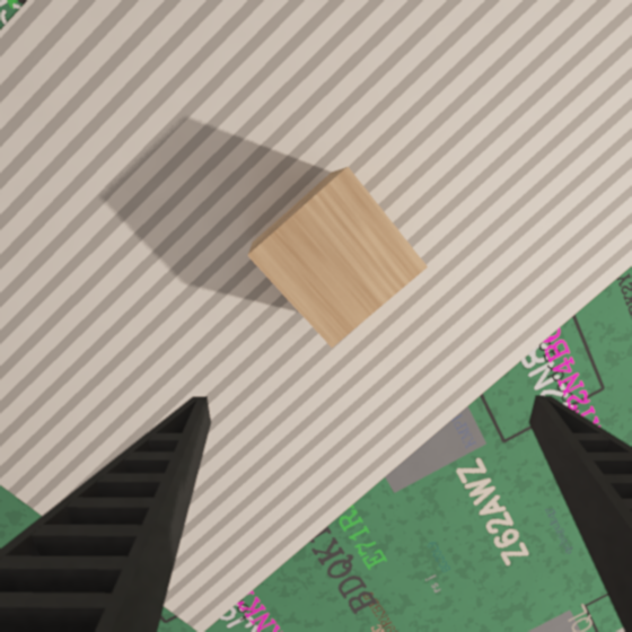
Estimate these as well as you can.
Tell me if the block located at (336, 256) is nearer to the camera than 0.08 m. Yes or no?
Answer: No
Is pixel (473, 167) farther from the camera than pixel (280, 508), or is it the other way around? Tell me briefly.
Answer: Of pixel (473, 167) and pixel (280, 508), the one with the larger depth is pixel (280, 508).
Looking at this photo, what's the depth of pixel (249, 629)? Tell me briefly.
Answer: The range from the camera to pixel (249, 629) is 0.291 m.
How far back from the lens is pixel (394, 540)? Tell me briefly.
Answer: In this image, the depth of pixel (394, 540) is roughly 0.285 m.
What is the depth value of pixel (457, 462)? Tell me briefly.
Answer: The distance from the camera to pixel (457, 462) is 0.276 m.
